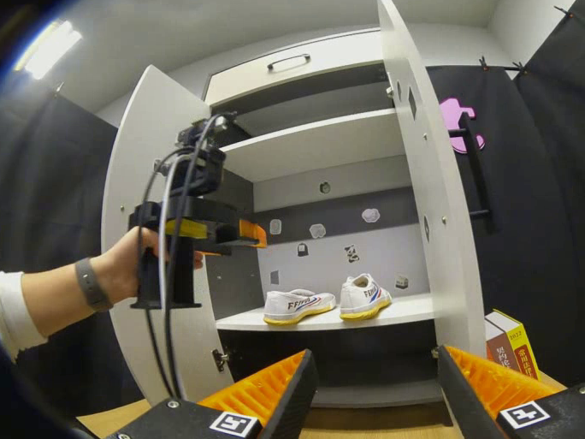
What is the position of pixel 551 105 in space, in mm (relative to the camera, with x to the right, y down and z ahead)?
(961, -540, 615)

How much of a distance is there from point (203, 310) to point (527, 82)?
5.035 ft

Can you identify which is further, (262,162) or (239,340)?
(262,162)

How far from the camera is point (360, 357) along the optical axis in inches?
26.89

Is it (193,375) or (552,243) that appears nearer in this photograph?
(193,375)

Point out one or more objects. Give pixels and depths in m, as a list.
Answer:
- drawer (290, 67): 0.624 m

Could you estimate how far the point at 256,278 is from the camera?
84.6 centimetres

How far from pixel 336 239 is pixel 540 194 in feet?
2.549

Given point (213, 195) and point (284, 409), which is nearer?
point (284, 409)

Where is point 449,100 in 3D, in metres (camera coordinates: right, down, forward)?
(0.601, -0.565, 0.879)

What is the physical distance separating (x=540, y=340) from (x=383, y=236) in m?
0.743

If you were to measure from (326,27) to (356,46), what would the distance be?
1.746 meters

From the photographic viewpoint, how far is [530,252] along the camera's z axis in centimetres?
65.9

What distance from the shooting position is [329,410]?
55.0cm

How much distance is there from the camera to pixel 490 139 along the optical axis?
79.2cm

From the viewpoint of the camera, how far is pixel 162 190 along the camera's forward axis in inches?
20.17

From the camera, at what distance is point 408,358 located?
1.944ft

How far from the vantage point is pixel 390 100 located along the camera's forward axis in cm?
71.0
